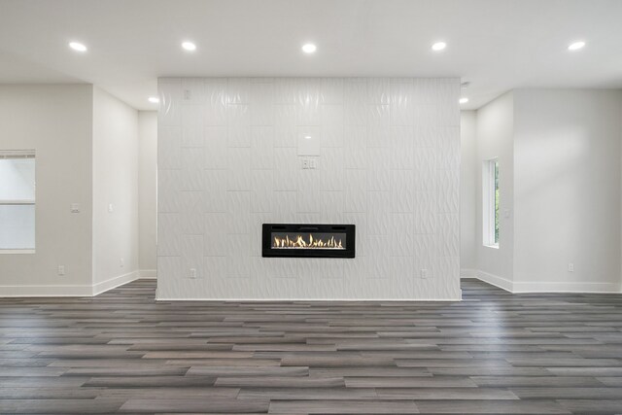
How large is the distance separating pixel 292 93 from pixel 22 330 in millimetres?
4015

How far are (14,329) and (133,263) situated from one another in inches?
119

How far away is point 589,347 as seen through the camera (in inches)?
131

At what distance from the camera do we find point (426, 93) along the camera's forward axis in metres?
5.17

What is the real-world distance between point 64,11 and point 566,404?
4.93 meters

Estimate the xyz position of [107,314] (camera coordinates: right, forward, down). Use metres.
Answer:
(-2.34, 4.39, 1.23)

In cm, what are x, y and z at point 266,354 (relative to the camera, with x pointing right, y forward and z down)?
(-36, 311, 119)

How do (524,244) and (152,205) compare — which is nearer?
(524,244)

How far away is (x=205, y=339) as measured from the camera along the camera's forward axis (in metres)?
3.48

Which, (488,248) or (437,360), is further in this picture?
(488,248)

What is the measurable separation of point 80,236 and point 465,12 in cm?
552

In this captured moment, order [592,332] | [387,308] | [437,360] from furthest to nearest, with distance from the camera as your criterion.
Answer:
[387,308], [592,332], [437,360]

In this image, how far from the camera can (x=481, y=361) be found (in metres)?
2.98

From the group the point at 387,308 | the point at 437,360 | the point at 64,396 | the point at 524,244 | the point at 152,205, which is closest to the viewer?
the point at 64,396

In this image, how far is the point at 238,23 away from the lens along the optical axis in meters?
3.72

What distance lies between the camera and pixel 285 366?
9.36ft

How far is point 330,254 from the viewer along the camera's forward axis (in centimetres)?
510

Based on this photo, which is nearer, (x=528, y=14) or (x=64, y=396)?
(x=64, y=396)

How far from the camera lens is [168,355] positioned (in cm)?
310

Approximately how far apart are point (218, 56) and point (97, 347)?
330 cm

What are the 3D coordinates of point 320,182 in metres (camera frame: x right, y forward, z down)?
(0.12, 5.12, -0.34)

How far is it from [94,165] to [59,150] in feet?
1.71

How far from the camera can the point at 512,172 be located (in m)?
5.77
